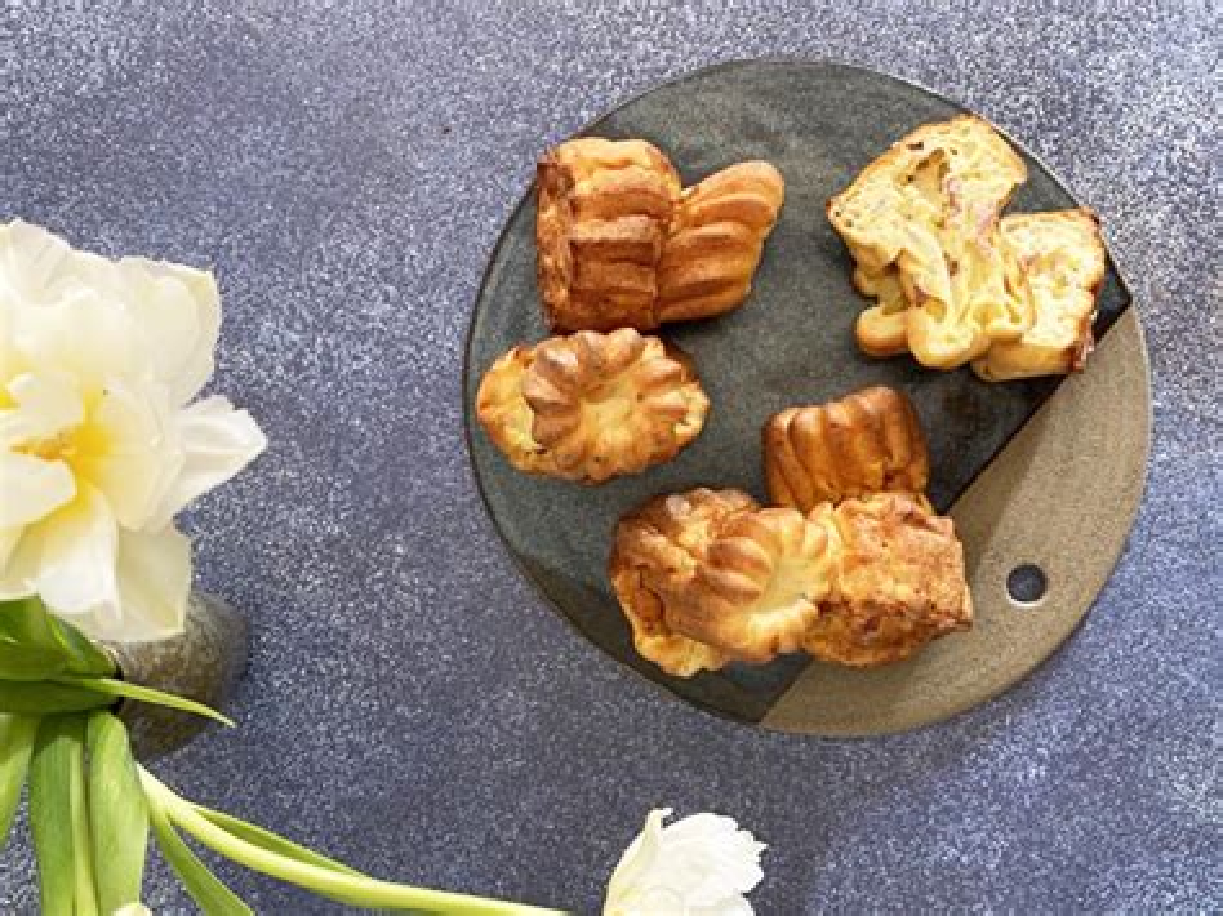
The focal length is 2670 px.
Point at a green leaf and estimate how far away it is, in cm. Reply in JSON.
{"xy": [143, 695], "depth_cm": 79.5}
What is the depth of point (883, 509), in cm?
92.8
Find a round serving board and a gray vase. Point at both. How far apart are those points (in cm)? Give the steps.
Round serving board: at (801, 357), depth ≈ 95.9 cm
Gray vase: at (184, 674), depth ≈ 98.3 cm
Offset in the image plane ≈ 25.3 cm
Depth offset = 98.3 - 95.9 = 2.4 cm
Total distance = √(offset in the image plane² + depth offset²) = √(25.3² + 2.4²) = 25.4 cm
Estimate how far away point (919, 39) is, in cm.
105.0
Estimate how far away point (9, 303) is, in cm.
68.5
